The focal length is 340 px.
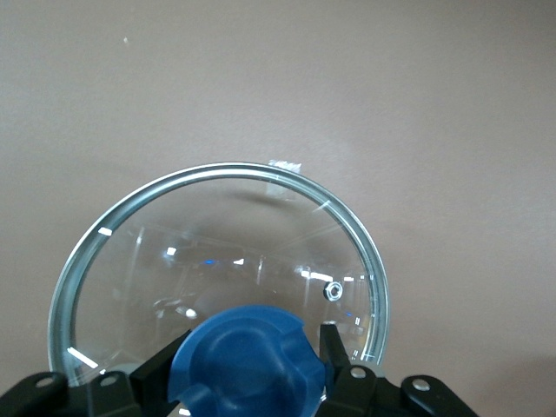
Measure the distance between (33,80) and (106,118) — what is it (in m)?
0.060

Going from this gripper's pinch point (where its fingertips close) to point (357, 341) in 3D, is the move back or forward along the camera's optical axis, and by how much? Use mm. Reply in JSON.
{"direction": "forward", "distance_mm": 86}

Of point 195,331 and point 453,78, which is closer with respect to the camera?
point 195,331

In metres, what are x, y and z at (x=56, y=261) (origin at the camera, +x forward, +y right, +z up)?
(0.259, -0.175, -0.039)

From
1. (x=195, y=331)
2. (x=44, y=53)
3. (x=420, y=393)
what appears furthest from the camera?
(x=44, y=53)

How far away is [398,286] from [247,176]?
0.535 ft

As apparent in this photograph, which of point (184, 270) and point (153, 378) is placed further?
point (184, 270)

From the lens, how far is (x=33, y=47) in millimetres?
250

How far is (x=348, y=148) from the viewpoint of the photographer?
10.59 inches

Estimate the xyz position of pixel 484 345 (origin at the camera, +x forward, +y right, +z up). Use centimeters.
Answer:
(28.4, 17.3, -11.3)

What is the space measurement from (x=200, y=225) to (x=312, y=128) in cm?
11.8

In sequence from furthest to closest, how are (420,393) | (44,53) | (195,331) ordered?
(44,53), (195,331), (420,393)

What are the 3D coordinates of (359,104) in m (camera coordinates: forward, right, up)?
(0.268, 0.063, 0.086)

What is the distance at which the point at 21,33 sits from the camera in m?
0.249

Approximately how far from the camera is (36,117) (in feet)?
0.830

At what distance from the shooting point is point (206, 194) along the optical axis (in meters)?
0.265

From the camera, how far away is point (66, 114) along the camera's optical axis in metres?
0.254

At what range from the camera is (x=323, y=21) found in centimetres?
26.3

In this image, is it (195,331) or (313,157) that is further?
(313,157)

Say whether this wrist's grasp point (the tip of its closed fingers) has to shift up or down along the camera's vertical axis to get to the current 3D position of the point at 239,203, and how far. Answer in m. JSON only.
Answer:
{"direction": "up", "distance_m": 0.069}

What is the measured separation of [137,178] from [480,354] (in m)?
0.319

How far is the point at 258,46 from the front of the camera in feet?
0.855

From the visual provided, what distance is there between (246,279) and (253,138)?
0.116m

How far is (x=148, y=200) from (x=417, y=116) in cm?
21.4

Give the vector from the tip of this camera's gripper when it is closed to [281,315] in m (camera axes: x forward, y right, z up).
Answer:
(-0.022, 0.011, 0.018)

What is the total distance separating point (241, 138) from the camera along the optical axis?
263mm

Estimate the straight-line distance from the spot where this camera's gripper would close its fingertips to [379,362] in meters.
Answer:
0.086
